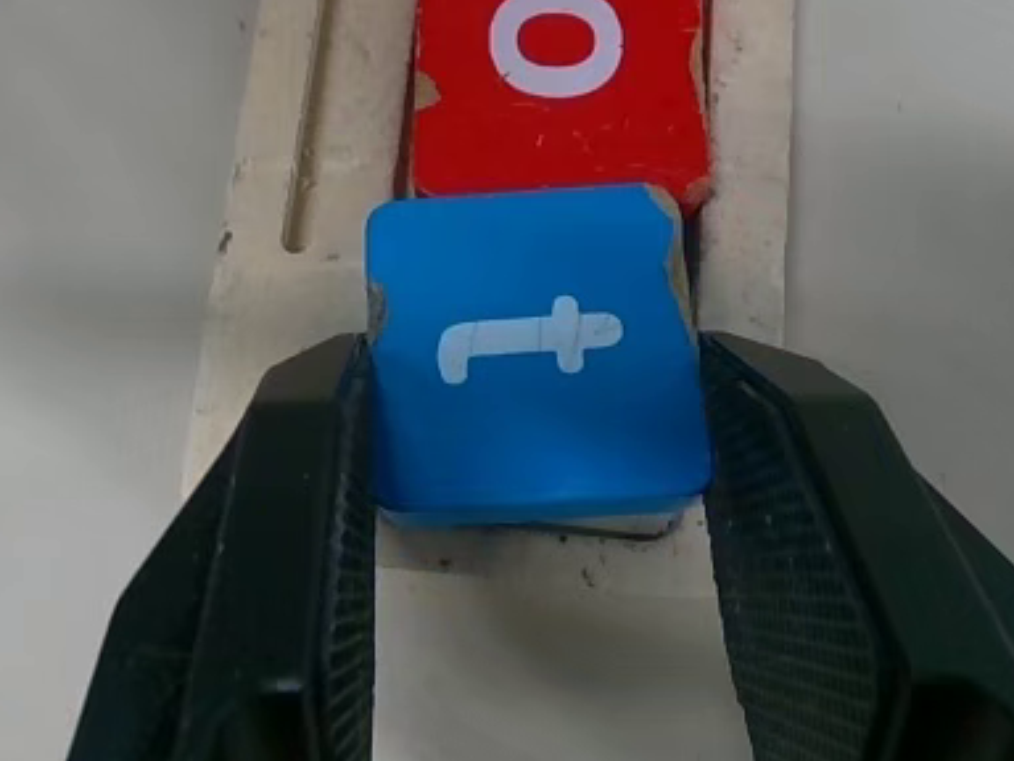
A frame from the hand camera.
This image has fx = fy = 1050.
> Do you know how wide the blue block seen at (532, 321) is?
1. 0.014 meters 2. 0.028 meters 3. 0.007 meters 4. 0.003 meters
2. 0.028 meters
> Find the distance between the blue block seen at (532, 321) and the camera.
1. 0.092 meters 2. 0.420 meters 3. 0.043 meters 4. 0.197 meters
1. 0.092 meters
